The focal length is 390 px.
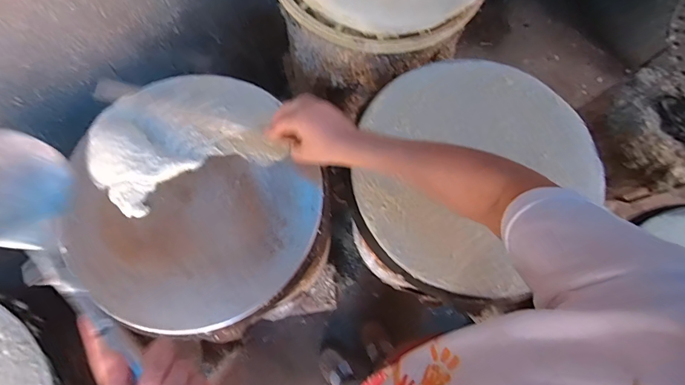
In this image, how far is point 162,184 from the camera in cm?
56.3

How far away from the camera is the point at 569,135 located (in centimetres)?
60.5

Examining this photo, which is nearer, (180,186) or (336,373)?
(180,186)

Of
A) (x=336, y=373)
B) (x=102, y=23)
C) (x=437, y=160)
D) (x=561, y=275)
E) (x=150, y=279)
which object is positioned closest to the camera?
(x=561, y=275)

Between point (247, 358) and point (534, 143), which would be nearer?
point (534, 143)

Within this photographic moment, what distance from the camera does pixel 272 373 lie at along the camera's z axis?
1.357 m

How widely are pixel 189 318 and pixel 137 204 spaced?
0.578 ft

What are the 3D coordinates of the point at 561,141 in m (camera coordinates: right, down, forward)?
(0.337, -0.079, 0.602)

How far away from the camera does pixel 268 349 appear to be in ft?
4.456

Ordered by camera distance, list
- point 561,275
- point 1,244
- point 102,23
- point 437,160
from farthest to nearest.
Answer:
point 102,23
point 437,160
point 1,244
point 561,275

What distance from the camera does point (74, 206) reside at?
56.6 centimetres

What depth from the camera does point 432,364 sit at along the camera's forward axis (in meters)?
0.347

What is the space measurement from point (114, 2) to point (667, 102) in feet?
3.944

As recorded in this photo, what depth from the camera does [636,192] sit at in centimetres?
98.4

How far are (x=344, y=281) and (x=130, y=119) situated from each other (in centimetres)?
96.8

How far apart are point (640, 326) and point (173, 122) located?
1.947 feet

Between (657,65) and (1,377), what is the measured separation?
1368 millimetres

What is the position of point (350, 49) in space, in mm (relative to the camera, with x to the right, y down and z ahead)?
(14, -248, 680)

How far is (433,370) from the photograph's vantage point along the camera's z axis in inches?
13.41

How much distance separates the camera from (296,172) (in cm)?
57.0

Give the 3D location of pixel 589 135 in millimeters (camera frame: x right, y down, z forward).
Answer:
(386, -89, 612)

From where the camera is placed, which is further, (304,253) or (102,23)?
(102,23)

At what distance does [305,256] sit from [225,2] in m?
0.768
